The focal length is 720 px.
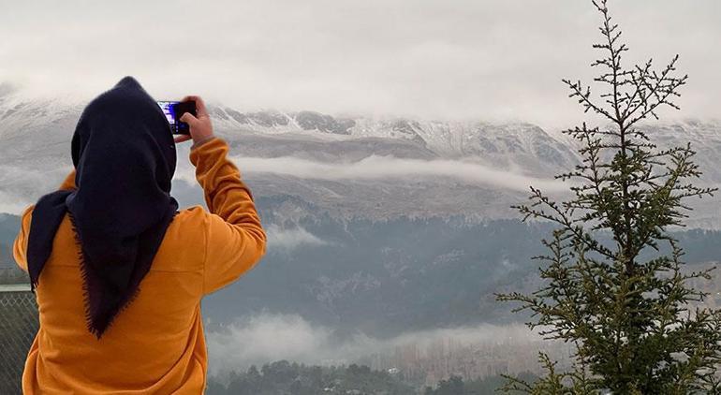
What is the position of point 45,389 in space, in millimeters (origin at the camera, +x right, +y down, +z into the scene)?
(-859, 525, 1967)

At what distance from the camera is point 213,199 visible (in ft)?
7.02

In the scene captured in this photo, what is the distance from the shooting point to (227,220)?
6.79 feet

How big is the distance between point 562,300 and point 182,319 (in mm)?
3762

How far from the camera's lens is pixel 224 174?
6.97ft

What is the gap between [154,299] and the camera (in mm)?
1871

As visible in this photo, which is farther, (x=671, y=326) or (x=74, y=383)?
(x=671, y=326)

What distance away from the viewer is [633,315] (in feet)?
17.4

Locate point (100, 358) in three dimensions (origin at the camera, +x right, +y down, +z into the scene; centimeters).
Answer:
(-68, 42, 190)

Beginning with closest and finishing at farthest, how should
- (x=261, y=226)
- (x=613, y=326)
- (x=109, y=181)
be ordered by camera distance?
(x=109, y=181) → (x=261, y=226) → (x=613, y=326)

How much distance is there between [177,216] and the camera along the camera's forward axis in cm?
188

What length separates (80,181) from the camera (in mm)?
1782

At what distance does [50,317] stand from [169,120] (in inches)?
24.9

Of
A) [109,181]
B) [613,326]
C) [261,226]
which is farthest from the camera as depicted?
[613,326]

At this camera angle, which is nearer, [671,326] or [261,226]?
[261,226]

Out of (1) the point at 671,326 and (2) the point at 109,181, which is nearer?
(2) the point at 109,181

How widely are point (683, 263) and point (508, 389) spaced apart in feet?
5.14

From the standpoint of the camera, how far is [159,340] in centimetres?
190

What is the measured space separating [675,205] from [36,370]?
4761 millimetres

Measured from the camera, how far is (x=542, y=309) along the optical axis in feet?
17.2

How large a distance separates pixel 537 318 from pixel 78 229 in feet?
15.5

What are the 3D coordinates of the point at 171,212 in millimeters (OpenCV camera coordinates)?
(-486, 40, 1858)

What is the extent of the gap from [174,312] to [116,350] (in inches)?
7.0
